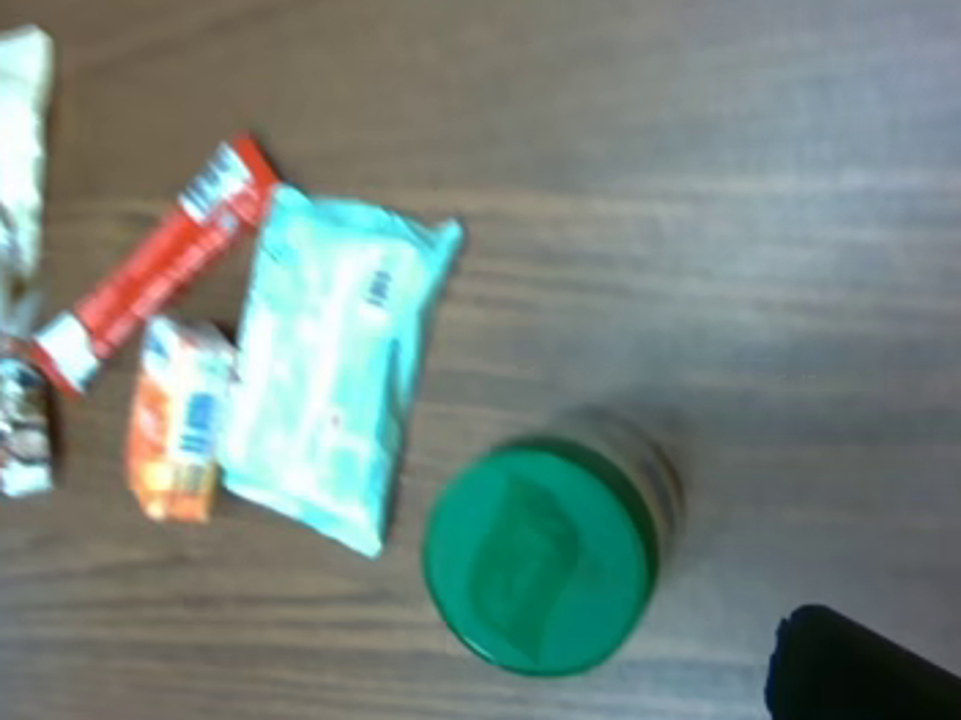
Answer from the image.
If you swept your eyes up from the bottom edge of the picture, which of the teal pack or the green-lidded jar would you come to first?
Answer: the green-lidded jar
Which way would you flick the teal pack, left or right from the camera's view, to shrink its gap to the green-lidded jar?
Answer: right
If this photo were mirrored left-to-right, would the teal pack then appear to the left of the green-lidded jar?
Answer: no
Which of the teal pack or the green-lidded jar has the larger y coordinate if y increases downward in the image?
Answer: the green-lidded jar
